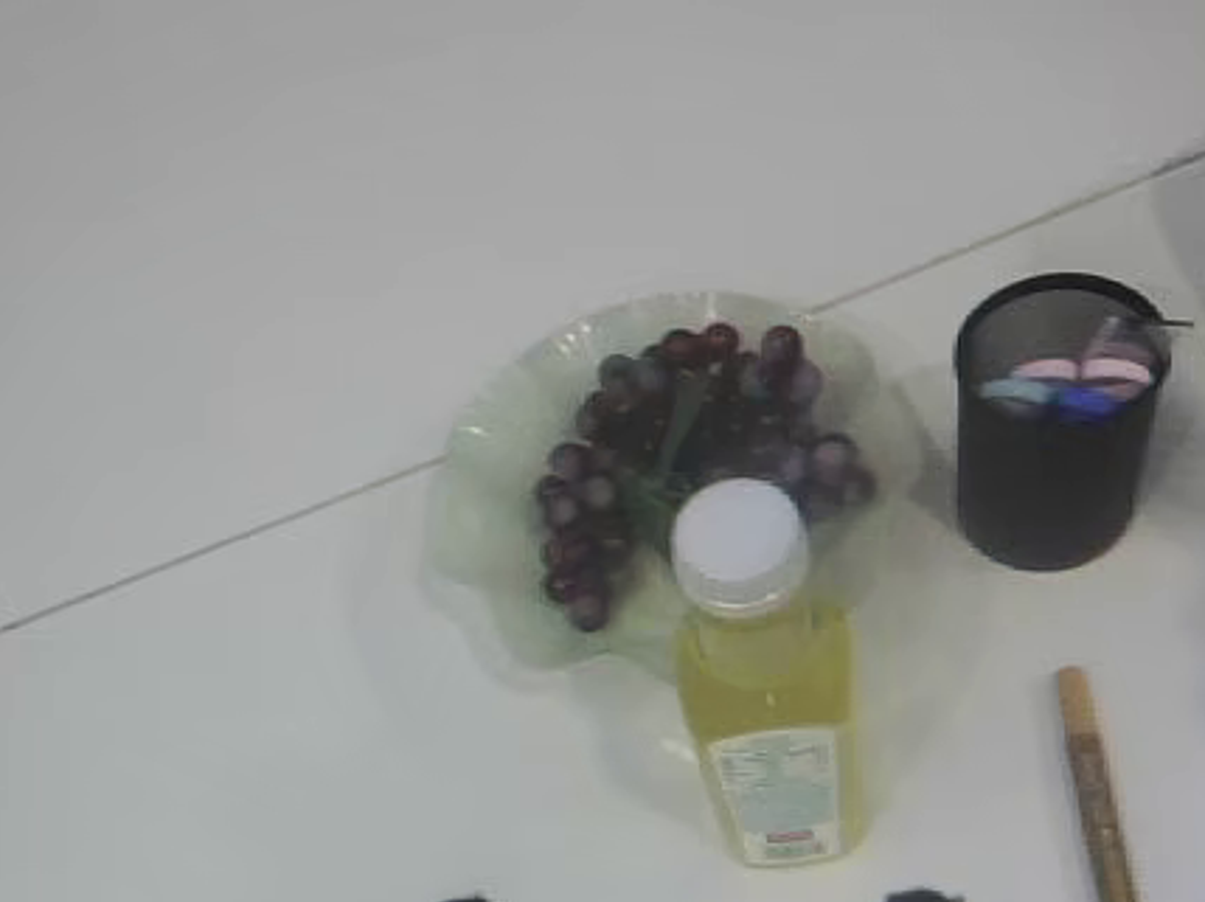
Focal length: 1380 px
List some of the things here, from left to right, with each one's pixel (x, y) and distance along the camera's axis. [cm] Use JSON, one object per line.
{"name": "light green bowl", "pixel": [484, 532], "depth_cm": 64.0}
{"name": "bunch of dark grapes", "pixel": [683, 414], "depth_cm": 62.0}
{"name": "yellow bottle with white cap", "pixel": [762, 661], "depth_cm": 44.1}
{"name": "black mesh pen holder", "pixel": [1054, 487], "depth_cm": 56.6}

